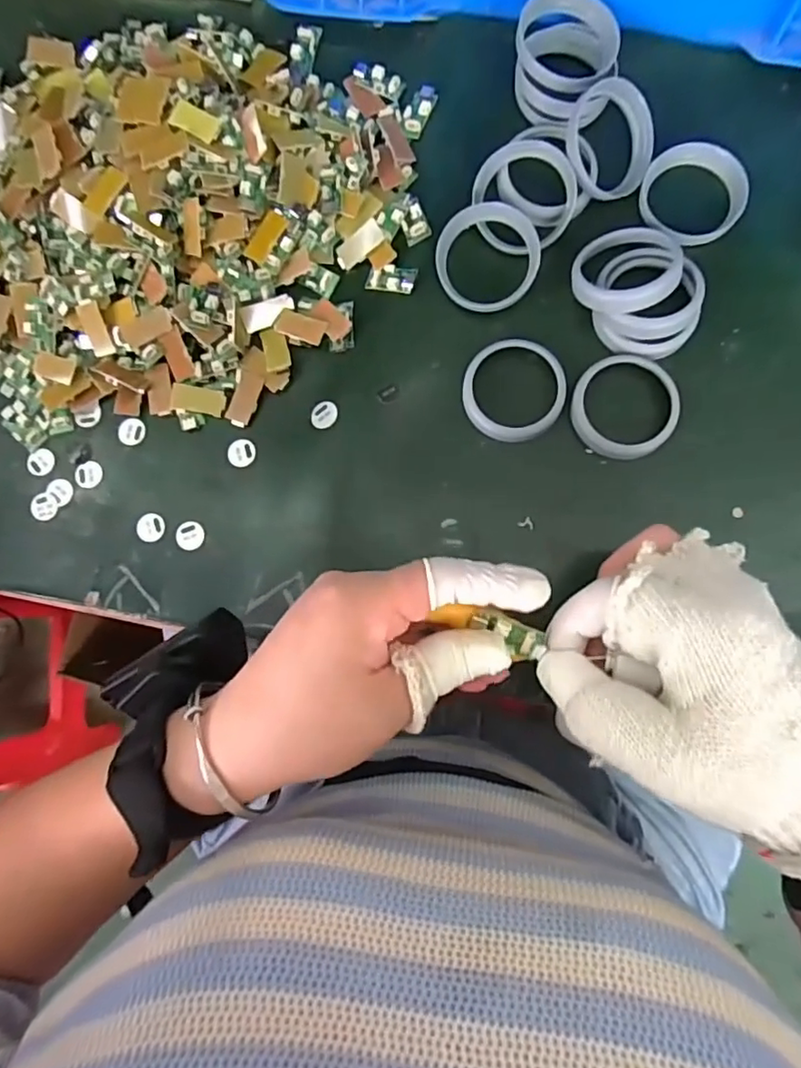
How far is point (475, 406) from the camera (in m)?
0.34
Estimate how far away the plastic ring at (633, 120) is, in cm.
33.7
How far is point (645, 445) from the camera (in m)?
0.34
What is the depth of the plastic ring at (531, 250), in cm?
34.6
